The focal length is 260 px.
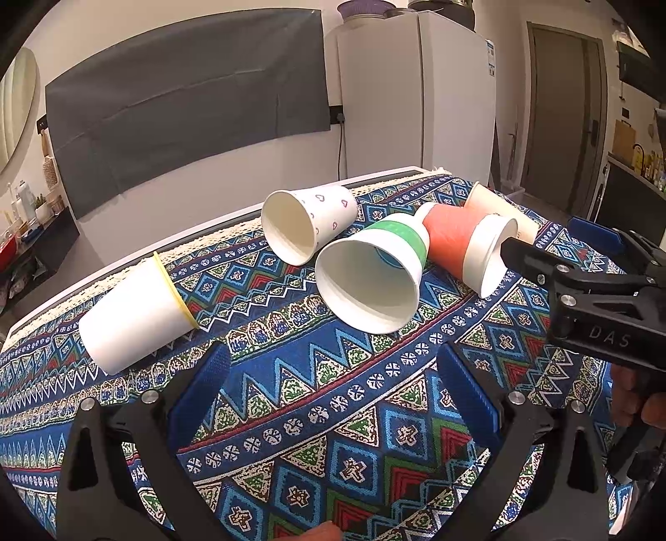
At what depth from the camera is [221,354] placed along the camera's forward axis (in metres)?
0.10

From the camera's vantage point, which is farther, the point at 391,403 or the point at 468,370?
the point at 391,403

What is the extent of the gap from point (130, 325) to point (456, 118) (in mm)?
968

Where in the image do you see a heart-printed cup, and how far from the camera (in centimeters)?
(309,220), 23.5 centimeters

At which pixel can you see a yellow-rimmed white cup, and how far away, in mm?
(132, 316), 136 mm

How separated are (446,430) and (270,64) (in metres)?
1.11

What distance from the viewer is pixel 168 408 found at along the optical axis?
61 millimetres

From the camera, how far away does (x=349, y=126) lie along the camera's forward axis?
101.1 centimetres

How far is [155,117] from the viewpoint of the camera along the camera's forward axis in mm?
610

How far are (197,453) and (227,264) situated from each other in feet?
0.65

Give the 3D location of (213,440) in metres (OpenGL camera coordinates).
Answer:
(-0.074, -0.105, -0.122)

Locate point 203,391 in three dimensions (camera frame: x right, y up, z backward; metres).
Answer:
(-0.049, -0.046, -0.081)

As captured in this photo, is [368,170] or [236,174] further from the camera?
[368,170]

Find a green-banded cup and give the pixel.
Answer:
(374, 270)

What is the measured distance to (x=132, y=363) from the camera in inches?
5.87

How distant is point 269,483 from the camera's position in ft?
0.34

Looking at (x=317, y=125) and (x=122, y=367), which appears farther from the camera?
(x=317, y=125)

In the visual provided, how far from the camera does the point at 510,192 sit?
173.8cm

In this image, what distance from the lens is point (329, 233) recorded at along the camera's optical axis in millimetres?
247

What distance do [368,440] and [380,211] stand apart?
0.845ft

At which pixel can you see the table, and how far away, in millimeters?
(232,216), 369 millimeters
